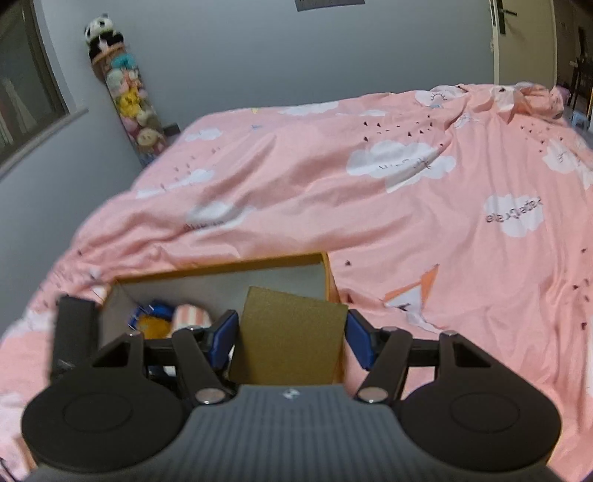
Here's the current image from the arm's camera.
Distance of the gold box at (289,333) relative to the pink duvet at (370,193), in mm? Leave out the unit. 407
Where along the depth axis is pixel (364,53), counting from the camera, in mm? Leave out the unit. 1377
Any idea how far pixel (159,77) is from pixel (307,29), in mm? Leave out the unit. 1098
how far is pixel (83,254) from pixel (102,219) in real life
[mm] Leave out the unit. 93
